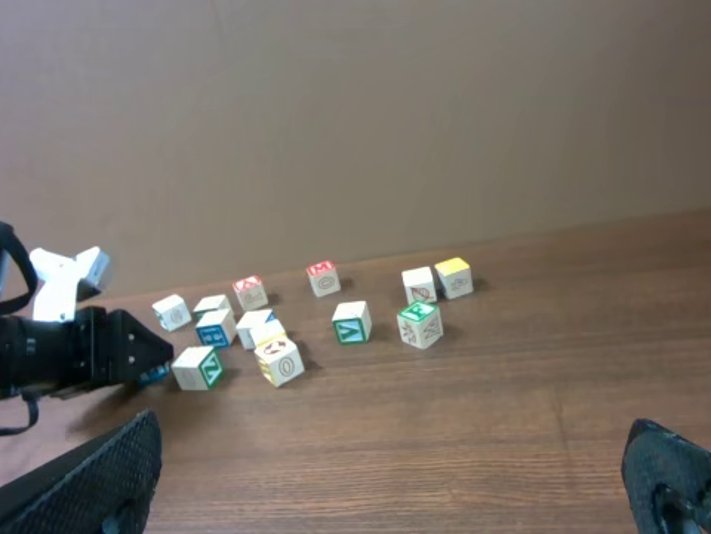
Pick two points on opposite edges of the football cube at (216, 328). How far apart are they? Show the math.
True size ≈ 3.9 cm
Edges: (196, 328), (234, 328)
Size in the image = 234 − 196 = 38 px
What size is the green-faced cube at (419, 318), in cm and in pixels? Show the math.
True size ≈ 4.0 cm
Edges: (419, 303), (419, 347)
Size in the image = 347 − 303 = 44 px
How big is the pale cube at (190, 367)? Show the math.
True size ≈ 4.4 cm
Edges: (172, 367), (222, 367)
Size in the image = 222 − 172 = 50 px
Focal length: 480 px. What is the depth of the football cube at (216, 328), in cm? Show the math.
Distance = focal length × true size / size in the image = 480 × 3.9 / 38 = 49.3 cm
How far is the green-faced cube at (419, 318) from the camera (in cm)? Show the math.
Distance = focal length × true size / size in the image = 480 × 4.0 / 44 = 43.6 cm
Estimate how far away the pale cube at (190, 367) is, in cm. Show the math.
Distance = focal length × true size / size in the image = 480 × 4.4 / 50 = 42.2 cm
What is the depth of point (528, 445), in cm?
31.7
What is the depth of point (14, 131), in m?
0.605
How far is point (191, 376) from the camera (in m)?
0.441
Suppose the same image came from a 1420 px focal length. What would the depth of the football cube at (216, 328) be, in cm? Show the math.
Distance = focal length × true size / size in the image = 1420 × 3.9 / 38 = 145.7 cm
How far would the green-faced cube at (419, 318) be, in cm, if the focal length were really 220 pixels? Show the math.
Distance = focal length × true size / size in the image = 220 × 4.0 / 44 = 20.0 cm
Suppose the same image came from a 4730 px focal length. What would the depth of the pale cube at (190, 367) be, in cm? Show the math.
Distance = focal length × true size / size in the image = 4730 × 4.4 / 50 = 416.2 cm
